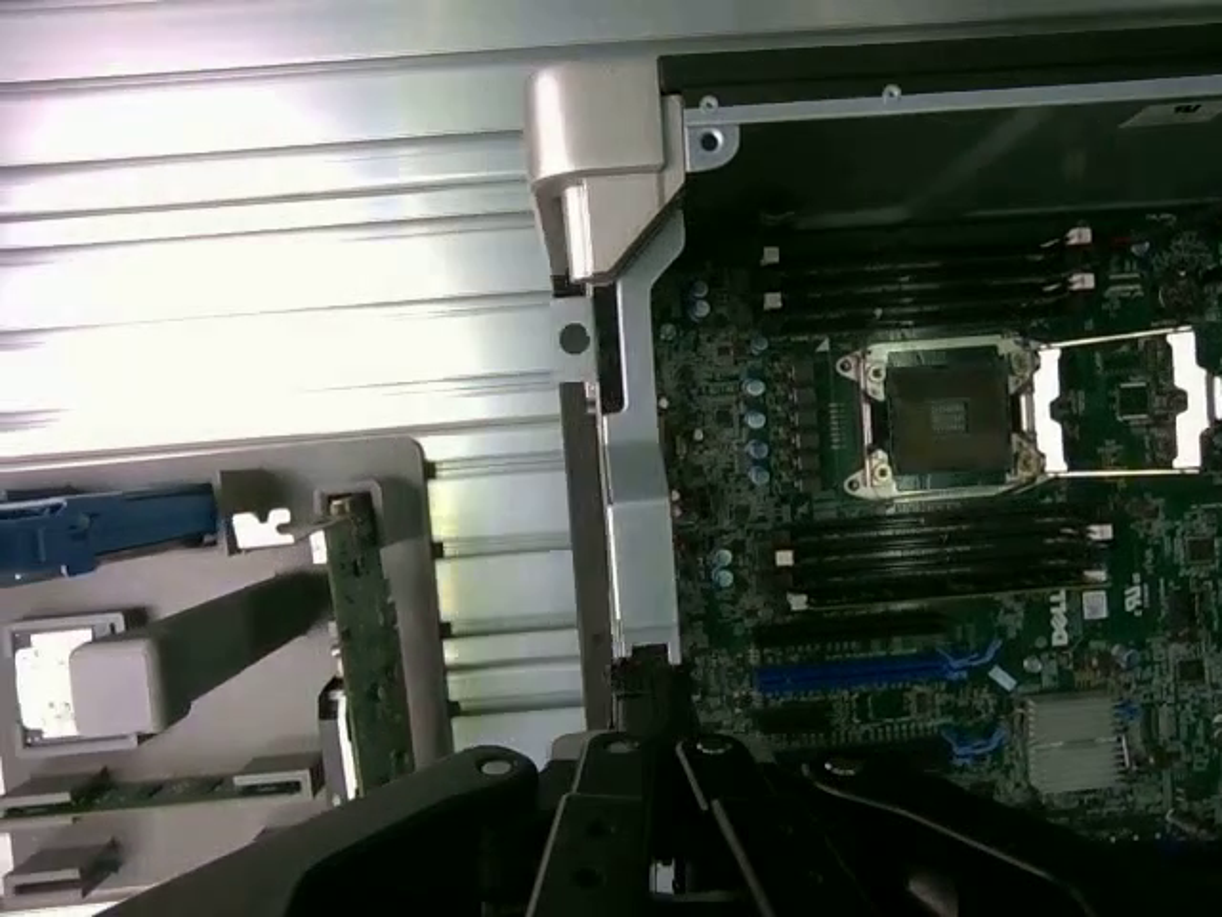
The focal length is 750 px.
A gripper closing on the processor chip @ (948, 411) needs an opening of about 56mm.
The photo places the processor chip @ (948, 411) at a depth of 352mm.
